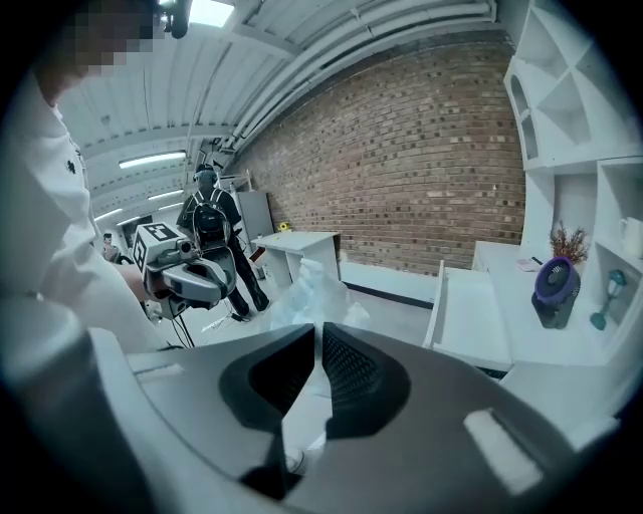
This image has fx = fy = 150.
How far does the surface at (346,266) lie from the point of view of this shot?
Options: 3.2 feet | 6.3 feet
6.3 feet
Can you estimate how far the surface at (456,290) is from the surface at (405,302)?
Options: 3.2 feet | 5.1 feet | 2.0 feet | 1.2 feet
3.2 feet
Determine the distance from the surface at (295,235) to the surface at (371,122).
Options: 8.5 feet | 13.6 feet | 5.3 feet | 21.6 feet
5.3 feet
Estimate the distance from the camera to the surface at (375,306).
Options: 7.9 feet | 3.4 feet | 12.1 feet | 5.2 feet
5.2 feet
